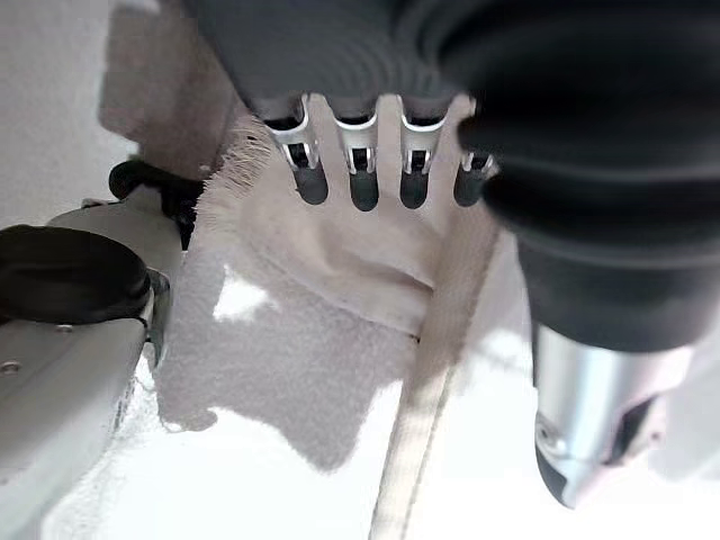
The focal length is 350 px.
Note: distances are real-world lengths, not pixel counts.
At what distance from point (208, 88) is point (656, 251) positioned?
0.574m

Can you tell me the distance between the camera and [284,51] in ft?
0.238

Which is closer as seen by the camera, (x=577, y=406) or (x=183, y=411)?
(x=577, y=406)

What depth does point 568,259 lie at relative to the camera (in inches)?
2.66

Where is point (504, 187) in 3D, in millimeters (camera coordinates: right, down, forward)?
(28, -21, 73)

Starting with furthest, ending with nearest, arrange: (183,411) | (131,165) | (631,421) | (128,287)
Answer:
(131,165)
(183,411)
(128,287)
(631,421)

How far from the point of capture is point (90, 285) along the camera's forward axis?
21.1cm

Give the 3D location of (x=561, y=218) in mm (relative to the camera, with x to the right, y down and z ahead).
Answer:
(35, -13, 63)

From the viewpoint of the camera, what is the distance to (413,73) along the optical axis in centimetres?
6.9

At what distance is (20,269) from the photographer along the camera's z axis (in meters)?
0.197

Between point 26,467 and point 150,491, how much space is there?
29.1cm

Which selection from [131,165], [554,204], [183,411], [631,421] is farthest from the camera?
[131,165]

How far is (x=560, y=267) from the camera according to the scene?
0.070 meters

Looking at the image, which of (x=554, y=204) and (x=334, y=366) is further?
(x=334, y=366)

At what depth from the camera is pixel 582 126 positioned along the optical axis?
5.2 cm

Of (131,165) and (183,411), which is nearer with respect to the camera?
(183,411)

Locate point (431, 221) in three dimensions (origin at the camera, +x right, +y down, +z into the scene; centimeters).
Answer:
(4.6, -5.0, 25.7)

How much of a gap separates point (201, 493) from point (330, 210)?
11.76 inches

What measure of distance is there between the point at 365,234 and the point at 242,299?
0.139 metres

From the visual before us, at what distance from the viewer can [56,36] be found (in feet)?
1.632

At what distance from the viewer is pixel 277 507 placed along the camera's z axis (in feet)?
1.004

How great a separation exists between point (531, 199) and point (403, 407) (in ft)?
0.727

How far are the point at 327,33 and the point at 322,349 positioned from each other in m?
0.255
